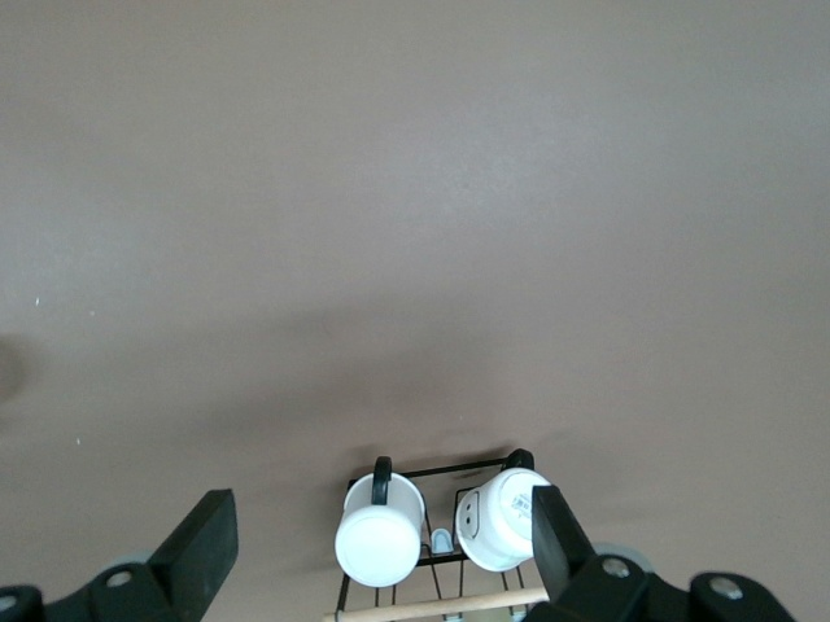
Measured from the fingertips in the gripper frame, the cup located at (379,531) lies 2.5 cm left, 19.2 cm down and 30.7 cm forward.
